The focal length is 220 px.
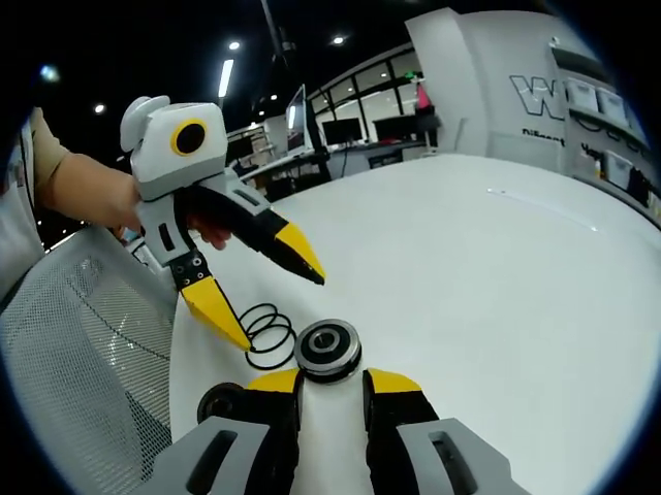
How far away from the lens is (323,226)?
13.27 inches

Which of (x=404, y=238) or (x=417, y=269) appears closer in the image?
(x=417, y=269)

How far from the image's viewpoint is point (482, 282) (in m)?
0.160

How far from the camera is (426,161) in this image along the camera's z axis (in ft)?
2.354

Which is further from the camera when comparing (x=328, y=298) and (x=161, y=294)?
(x=161, y=294)

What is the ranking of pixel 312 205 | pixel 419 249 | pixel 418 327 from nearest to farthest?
pixel 418 327 < pixel 419 249 < pixel 312 205

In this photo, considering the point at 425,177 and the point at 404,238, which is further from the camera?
the point at 425,177

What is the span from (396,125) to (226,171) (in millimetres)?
2709

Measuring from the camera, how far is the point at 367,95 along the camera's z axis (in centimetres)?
265.0

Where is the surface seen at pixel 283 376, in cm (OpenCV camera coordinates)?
(-2.4, 5.6, 9.4)

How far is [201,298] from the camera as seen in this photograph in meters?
0.106

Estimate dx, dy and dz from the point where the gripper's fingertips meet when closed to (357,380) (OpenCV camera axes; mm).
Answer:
(11, 11, -6)

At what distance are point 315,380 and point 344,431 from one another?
3.9cm

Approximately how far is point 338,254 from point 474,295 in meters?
0.156

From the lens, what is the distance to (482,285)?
157mm

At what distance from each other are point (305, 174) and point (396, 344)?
261.3 cm

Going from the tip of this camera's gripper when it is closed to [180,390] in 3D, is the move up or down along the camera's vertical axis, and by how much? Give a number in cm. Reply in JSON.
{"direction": "down", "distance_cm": 4.5}

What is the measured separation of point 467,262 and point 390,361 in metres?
0.131

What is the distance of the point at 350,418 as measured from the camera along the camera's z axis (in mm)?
99

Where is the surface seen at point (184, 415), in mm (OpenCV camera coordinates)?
(-111, 115, 103)

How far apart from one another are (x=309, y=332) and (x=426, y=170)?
1.988 ft

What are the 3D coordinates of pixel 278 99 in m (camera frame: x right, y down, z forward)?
(-1.042, -3.093, 3.209)

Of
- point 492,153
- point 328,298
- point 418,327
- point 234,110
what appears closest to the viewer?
point 418,327

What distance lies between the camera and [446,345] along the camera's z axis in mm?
123

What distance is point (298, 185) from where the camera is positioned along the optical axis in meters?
2.581

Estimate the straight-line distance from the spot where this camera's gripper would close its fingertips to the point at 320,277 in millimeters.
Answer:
57

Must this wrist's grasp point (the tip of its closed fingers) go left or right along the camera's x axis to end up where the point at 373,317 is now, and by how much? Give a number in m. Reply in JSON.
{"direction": "right", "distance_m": 0.027}
